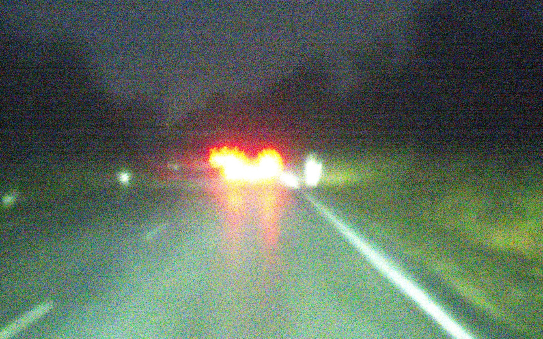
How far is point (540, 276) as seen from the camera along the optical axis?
12.9 meters

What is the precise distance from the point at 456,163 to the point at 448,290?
25.0 m

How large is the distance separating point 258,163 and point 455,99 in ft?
30.7

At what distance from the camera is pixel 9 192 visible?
115 feet

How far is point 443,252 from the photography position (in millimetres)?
14046

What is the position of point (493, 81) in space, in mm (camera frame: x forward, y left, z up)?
(32077, -7403, 2773)

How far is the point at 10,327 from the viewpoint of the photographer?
827 cm

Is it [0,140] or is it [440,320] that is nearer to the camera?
[440,320]

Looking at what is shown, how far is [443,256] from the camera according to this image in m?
13.7

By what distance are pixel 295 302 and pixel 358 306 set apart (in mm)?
680

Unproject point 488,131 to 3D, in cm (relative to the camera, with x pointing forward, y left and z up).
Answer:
(3405, -771, 122)

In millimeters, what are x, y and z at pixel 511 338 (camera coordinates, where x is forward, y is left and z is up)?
(7990, -1990, -1412)

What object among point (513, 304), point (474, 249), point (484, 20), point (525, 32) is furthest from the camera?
point (484, 20)

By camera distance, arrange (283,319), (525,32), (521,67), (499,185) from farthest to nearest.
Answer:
(525,32), (521,67), (499,185), (283,319)

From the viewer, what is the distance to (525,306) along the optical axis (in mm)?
9646

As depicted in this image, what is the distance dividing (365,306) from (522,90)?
20.6m

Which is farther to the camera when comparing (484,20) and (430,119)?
(430,119)

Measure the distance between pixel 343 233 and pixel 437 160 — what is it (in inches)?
926

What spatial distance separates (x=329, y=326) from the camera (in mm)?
8429

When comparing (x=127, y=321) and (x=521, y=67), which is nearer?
(x=127, y=321)

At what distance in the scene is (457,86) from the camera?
127ft

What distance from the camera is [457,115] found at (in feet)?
124

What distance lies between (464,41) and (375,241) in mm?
22201
